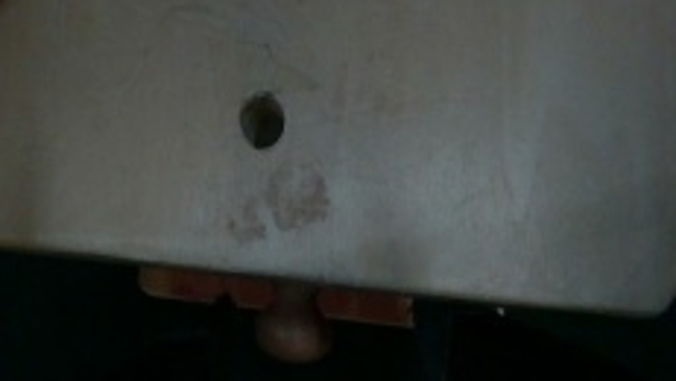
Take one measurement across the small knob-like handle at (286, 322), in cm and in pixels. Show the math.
Actual size ≈ 2.2 cm
Endpoints: (256, 322), (326, 322)
Size in the image = 326 - 256 = 70 px
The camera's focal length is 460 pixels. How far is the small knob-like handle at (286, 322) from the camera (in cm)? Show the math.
Distance = focal length · actual size / size in the image = 460 · 2.2 / 70 = 14.5 cm
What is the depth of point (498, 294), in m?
0.086
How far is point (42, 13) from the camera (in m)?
0.101
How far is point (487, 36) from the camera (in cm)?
9.1
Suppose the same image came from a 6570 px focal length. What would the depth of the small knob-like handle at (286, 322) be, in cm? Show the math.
Distance = focal length · actual size / size in the image = 6570 · 2.2 / 70 = 206.5 cm
